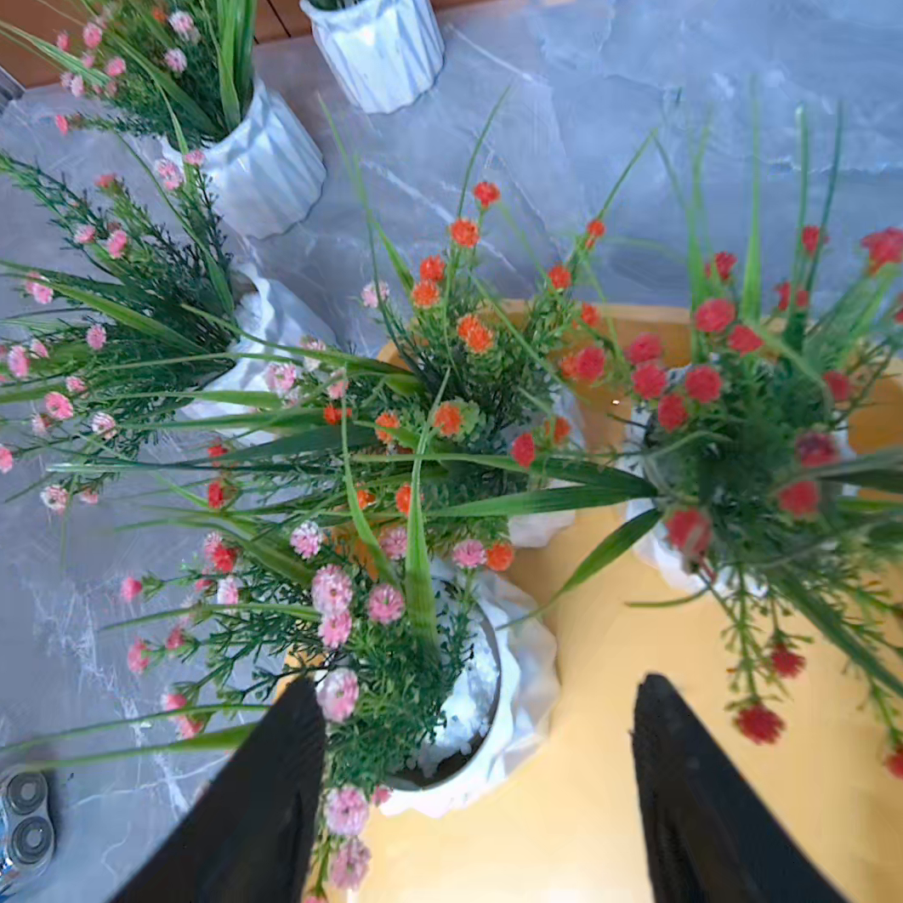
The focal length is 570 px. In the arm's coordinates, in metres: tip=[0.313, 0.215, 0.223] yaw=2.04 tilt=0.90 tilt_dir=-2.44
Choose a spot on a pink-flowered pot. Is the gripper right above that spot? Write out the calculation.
Pink-flowered pot: pixel (531, 671)
Going straight down, the gripper lands at: (600, 668)
Gap right in the image ≈ -0.023 m
Gap up in the image ≈ 0.001 m
Image right, in the arm's axes = (cos(yaw), sin(yaw)) = (cos(2.04), sin(2.04)) = (-0.452, 0.892)
Image up, in the arm's axes = (-sin(yaw), cos(yaw)) = (-0.892, -0.452)
Move = gap right · image right + gap up · image up = -0.023 · (-0.452, 0.892) + 0.001 · (-0.892, -0.452) = (0.010, -0.021) m
New position = tip + move = (0.313, 0.215) + (0.010, -0.021) = (0.323, 0.194) m
Length of the move = √(0.010² + (-0.021)²) = 0.023 m
Lined up (within 0.02 m)? 0.023 ≥ 0.02, so no
